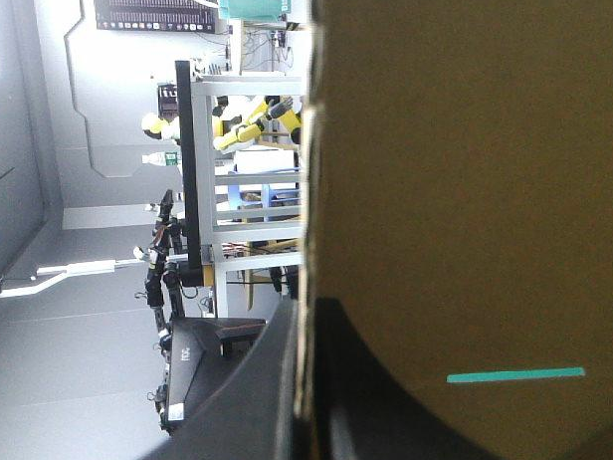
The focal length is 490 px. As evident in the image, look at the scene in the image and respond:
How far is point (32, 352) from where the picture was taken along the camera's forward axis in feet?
11.935

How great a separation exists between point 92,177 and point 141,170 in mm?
506

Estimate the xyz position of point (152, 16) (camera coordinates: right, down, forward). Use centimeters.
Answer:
(-148.9, -207.3, 470.6)

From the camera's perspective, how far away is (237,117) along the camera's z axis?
347.5cm

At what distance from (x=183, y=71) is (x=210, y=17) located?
11.753ft

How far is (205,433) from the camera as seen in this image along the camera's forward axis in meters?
0.067

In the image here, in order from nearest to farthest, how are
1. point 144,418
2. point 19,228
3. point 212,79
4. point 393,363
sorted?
point 393,363
point 212,79
point 144,418
point 19,228

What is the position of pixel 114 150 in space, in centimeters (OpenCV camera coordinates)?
(-199.0, -82.6, 510.4)

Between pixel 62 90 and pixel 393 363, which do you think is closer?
pixel 393 363

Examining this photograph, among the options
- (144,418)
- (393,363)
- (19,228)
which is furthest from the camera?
(19,228)

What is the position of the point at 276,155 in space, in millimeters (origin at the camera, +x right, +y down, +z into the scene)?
(-270, -661, 4339)

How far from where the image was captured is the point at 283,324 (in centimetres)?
10.2

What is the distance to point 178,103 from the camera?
1.715 meters

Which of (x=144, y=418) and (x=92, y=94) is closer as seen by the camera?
(x=144, y=418)

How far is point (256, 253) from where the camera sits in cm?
237.0

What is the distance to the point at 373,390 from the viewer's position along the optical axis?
79 millimetres

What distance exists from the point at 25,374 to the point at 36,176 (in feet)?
7.597

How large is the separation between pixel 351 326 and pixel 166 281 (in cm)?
219.3

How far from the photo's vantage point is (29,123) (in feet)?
15.801

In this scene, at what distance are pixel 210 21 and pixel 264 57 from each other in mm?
696

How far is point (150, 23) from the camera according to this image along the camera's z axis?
4.726m

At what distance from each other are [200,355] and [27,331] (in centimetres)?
263.9

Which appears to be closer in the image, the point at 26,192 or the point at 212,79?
the point at 212,79
